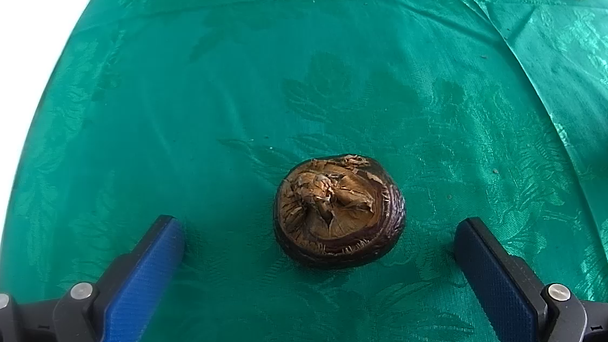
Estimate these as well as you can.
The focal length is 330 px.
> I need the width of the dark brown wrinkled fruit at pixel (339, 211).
4.0 centimeters
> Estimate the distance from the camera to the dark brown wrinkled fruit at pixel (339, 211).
9.2 centimeters
